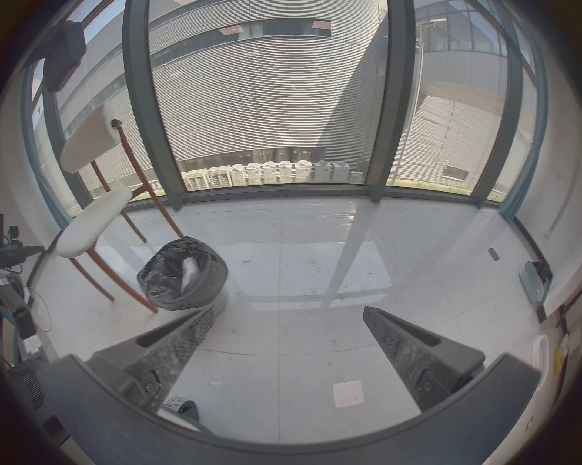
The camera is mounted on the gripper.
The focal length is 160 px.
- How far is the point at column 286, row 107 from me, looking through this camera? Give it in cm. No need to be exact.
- 77cm
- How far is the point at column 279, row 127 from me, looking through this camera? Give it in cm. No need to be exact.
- 85cm
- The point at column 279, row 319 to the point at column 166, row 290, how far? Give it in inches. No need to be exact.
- 16in
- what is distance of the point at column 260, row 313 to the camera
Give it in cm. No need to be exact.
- 56cm
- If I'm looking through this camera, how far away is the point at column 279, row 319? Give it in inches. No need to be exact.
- 21in
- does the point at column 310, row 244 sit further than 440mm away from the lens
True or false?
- true
